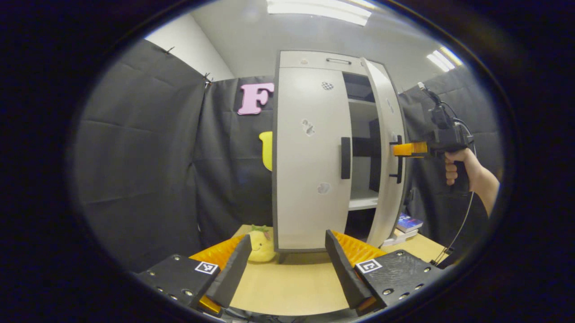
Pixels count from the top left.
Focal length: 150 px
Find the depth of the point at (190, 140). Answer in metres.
Roughly 0.823 metres from the viewpoint.
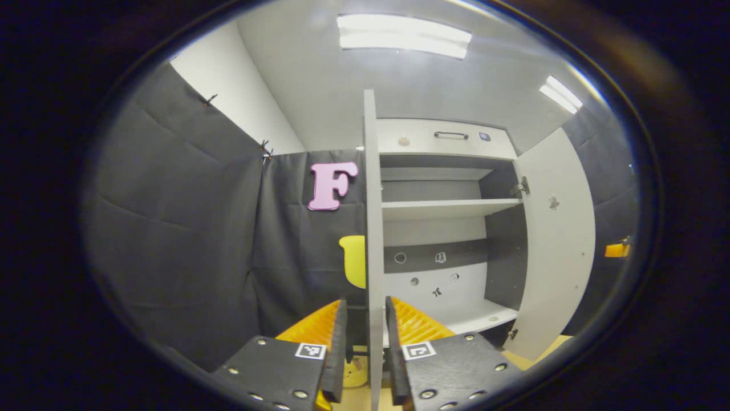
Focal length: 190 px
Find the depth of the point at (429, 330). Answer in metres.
Roughly 0.071 metres from the viewpoint.
